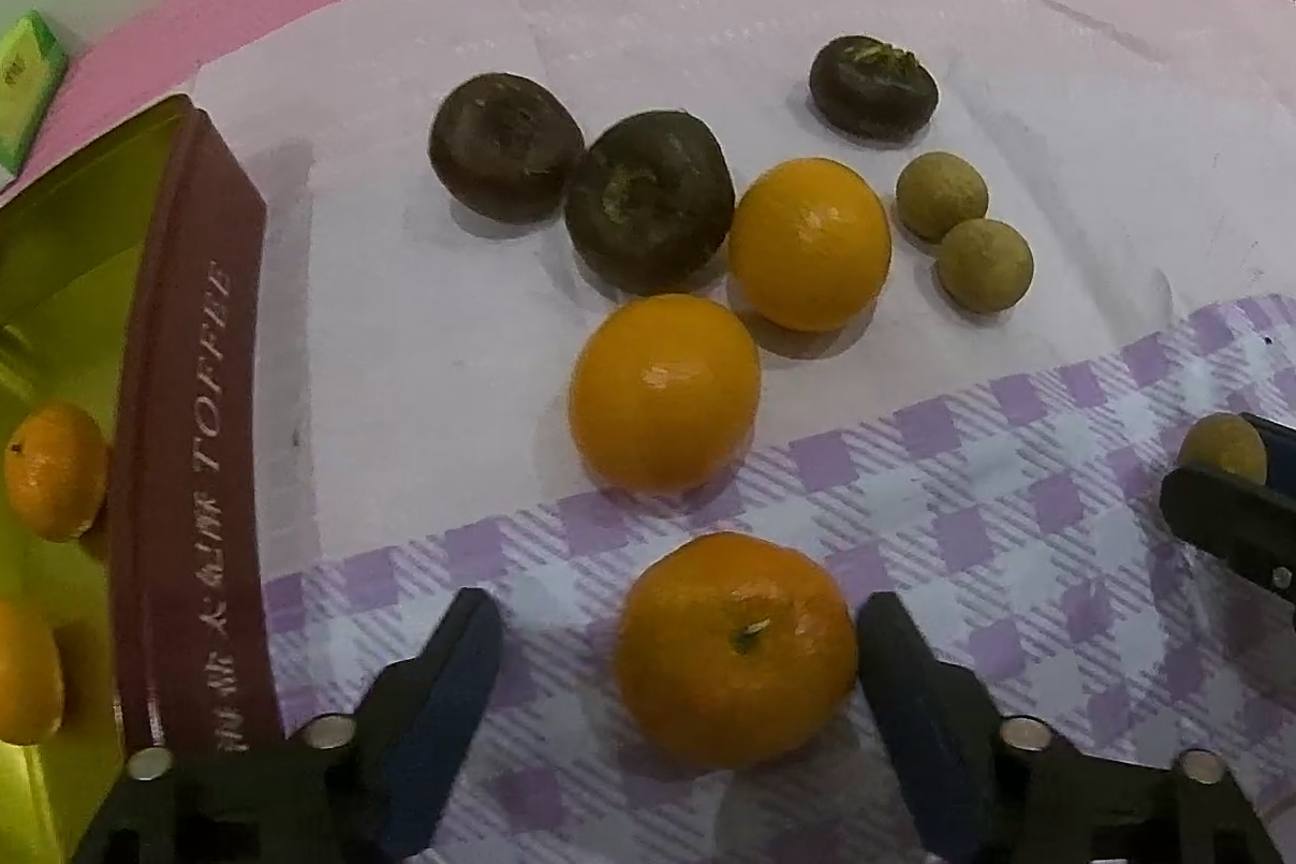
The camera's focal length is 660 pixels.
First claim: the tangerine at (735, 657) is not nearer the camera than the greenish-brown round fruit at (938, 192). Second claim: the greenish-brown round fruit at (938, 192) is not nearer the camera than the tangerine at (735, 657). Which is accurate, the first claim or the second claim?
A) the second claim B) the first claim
A
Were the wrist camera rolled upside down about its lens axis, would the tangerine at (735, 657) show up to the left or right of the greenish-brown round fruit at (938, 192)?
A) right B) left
A
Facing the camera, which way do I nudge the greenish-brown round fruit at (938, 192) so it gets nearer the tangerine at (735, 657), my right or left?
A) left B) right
B
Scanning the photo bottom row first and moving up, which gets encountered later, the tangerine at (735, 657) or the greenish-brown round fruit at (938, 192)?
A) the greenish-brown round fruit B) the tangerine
A
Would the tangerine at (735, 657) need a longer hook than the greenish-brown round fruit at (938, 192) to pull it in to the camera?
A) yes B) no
B
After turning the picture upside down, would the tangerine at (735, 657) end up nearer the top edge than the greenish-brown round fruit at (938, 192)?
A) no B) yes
B
